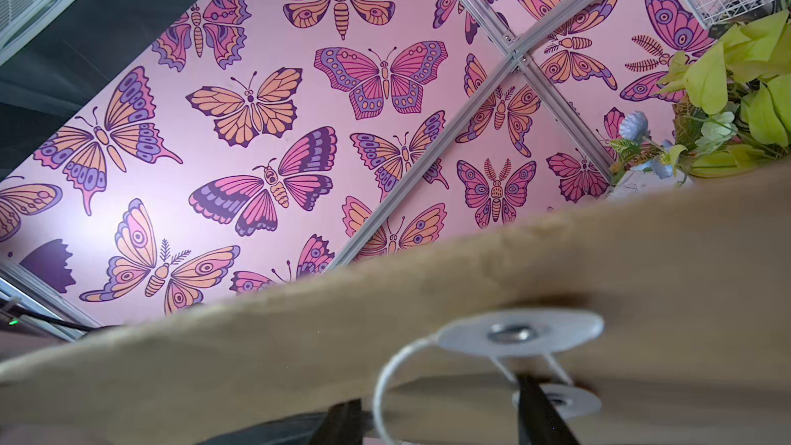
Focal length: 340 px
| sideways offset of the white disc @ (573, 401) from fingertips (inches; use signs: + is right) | 1.4 |
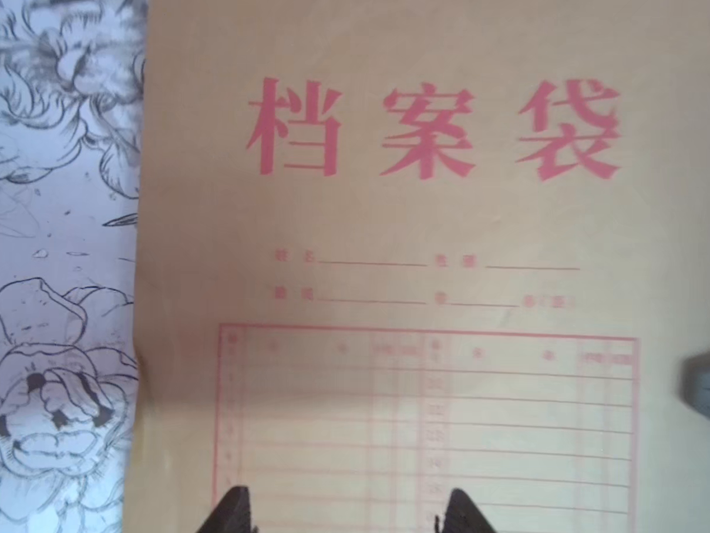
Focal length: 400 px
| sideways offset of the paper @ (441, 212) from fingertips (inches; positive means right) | 1.4 |
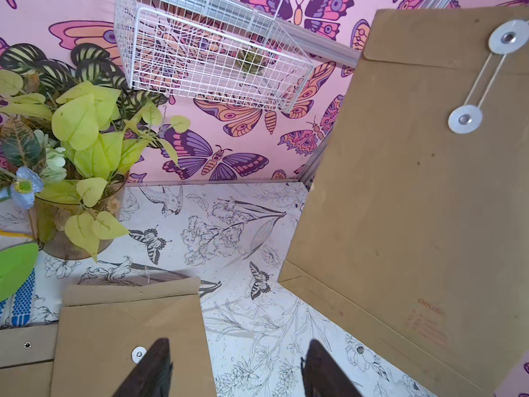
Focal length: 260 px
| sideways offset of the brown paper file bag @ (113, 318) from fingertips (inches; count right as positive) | -8.5 |
